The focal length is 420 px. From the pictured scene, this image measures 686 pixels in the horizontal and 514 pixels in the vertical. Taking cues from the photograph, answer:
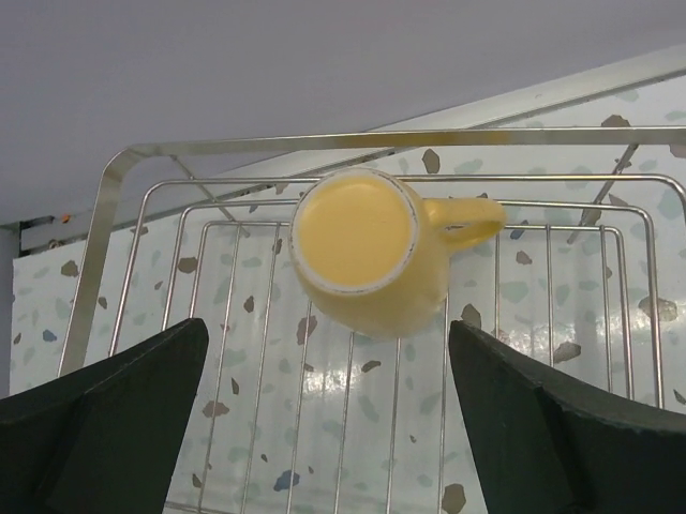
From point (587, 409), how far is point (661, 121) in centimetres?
29.5

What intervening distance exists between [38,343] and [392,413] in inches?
11.97

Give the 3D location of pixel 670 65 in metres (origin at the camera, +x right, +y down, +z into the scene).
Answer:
(0.225, -0.137, 0.290)

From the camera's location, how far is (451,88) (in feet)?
0.987

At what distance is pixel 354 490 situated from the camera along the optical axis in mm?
271

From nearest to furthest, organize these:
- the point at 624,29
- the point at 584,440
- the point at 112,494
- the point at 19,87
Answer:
the point at 584,440 < the point at 112,494 < the point at 19,87 < the point at 624,29

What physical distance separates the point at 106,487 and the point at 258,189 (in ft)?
0.894

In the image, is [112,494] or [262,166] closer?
[112,494]

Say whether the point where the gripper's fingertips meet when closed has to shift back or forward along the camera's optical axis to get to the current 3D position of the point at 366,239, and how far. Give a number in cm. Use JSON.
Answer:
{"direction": "forward", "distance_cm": 2.4}

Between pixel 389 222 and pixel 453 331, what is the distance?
5.2 cm

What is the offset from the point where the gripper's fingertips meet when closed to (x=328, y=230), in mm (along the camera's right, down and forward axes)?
(-1, -37, 28)

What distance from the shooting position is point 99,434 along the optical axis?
0.083 metres

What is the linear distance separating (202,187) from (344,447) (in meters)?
0.196

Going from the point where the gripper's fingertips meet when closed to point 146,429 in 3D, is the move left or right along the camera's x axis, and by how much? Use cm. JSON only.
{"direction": "left", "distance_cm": 4.3}

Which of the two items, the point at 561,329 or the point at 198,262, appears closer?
the point at 561,329

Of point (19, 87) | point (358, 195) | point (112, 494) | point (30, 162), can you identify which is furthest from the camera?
point (30, 162)

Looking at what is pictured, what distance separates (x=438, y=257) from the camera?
19.3cm

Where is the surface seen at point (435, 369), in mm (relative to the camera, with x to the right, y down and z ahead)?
(57, 73, 277)

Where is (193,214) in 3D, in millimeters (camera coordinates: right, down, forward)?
(-129, -38, 345)

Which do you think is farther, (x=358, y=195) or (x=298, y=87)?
(x=298, y=87)

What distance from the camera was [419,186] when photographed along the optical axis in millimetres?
308

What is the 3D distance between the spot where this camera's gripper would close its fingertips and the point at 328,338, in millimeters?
153

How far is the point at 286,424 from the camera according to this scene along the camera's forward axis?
29.1 centimetres

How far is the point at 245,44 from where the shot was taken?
0.772 feet

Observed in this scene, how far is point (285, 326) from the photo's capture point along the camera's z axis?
0.307m

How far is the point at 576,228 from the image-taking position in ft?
0.904

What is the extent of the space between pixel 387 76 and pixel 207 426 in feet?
0.913
